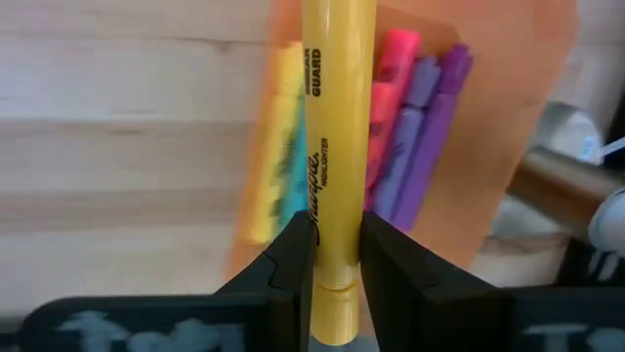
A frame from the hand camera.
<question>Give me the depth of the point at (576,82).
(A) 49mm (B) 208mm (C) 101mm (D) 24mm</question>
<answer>(B) 208mm</answer>
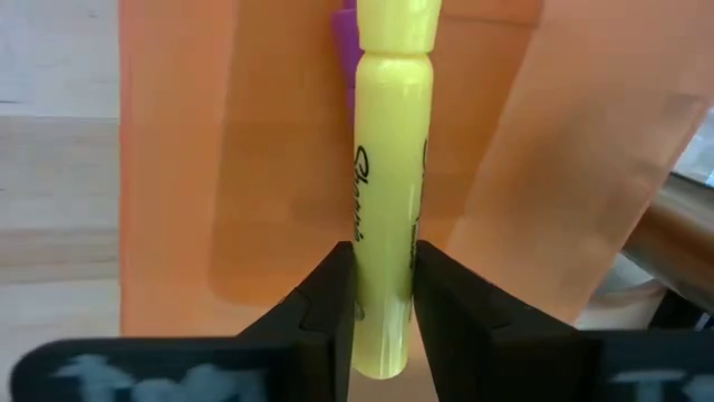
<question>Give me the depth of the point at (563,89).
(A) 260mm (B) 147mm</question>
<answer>(B) 147mm</answer>
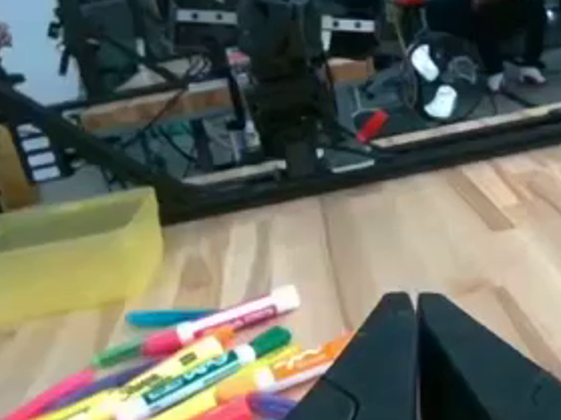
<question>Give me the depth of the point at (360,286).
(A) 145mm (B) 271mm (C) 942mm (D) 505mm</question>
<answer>(D) 505mm</answer>
